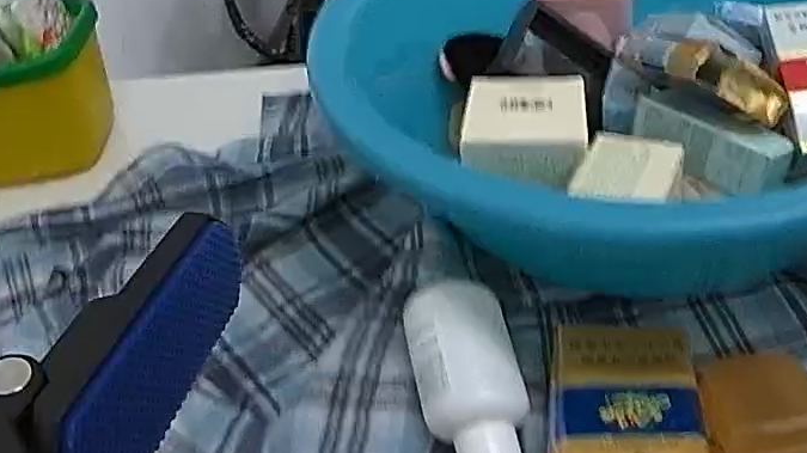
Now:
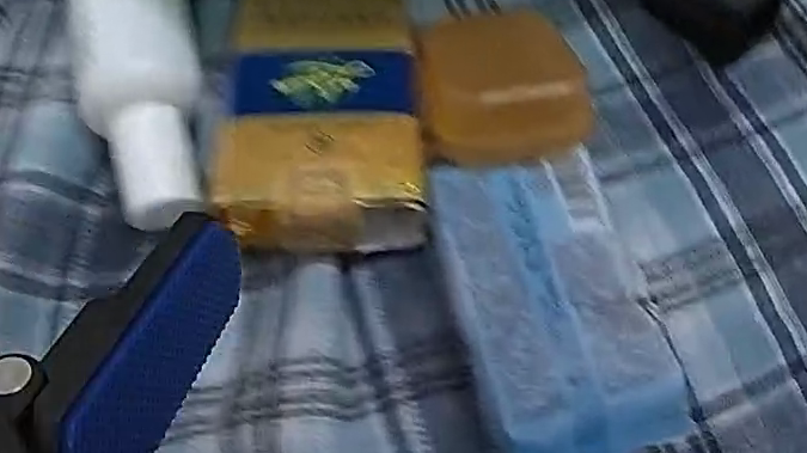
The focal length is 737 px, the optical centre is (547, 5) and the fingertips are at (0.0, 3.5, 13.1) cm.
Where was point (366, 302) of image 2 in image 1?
out of view
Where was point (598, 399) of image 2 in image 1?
out of view
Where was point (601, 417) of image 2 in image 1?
out of view
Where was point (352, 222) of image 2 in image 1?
out of view
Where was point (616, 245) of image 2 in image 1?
out of view
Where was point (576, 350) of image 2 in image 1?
out of view
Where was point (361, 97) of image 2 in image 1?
[664, 423]
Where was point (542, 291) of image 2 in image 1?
out of view
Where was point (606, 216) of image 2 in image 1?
out of view
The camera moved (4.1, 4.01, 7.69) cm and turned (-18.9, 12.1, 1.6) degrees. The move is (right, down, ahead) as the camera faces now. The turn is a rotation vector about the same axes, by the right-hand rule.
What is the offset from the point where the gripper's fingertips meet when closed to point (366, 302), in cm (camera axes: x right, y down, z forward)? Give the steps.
Match in image 1: out of view, so can't triangulate
Depth by eye ~ 17.0 cm
Right of the camera ~ -4.5 cm
Down from the camera ~ 7.5 cm
From the fingertips = (right, down, depth) - fingertips = (-4.5, 7.5, 17.0) - (0.0, 3.5, 13.1) = (-4.5, 4.0, 3.9) cm
Between the fingers? no
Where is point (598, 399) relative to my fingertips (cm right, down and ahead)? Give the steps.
Match in image 1: out of view, so can't triangulate
Depth by eye ~ 13.8 cm
Right of the camera ~ 1.1 cm
Down from the camera ~ 8.3 cm
From the fingertips = (right, down, depth) - fingertips = (1.1, 8.3, 13.8) - (0.0, 3.5, 13.1) = (1.1, 4.8, 0.7) cm
Between the fingers? no
